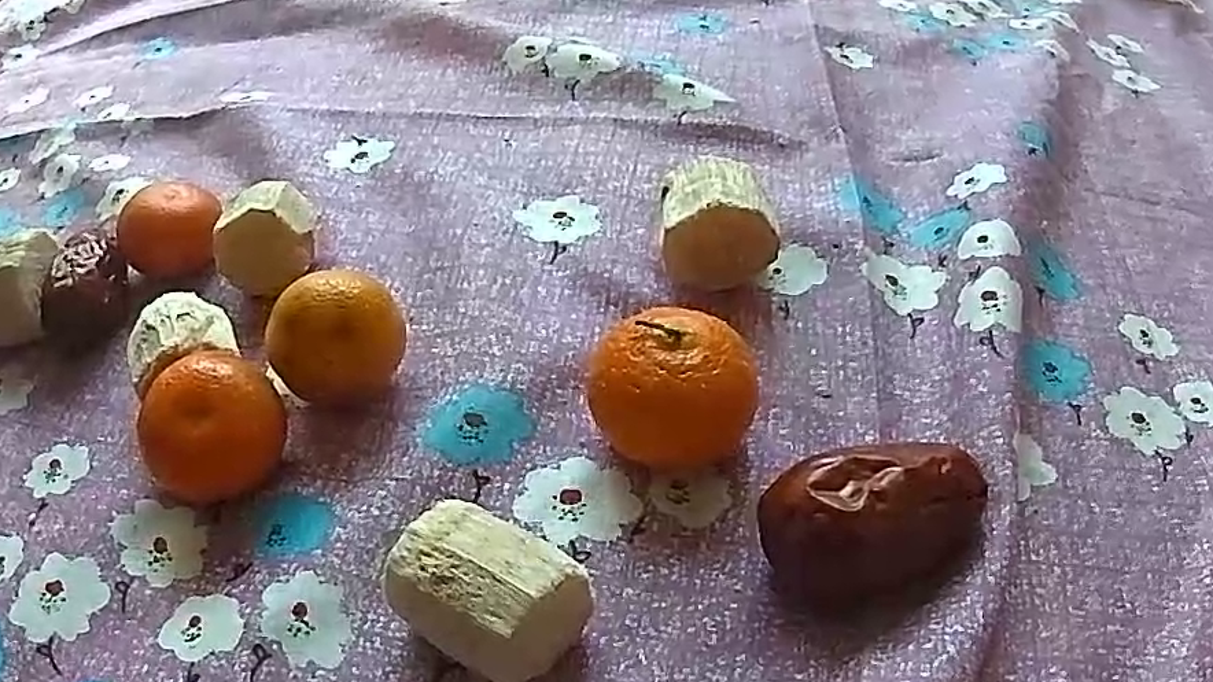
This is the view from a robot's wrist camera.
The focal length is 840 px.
Based on the photo, is the mandarin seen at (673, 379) narrow enough to grip with fingers that open to 0.08 m? Write 1 for yes and 0 for no.
1
Estimate the width of the pale sugarcane chunk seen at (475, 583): is it above 0.017 m? Write 1 for yes and 0 for no.
1
quick one: does the mandarin move right or left to get to the pale sugarcane chunk?
left
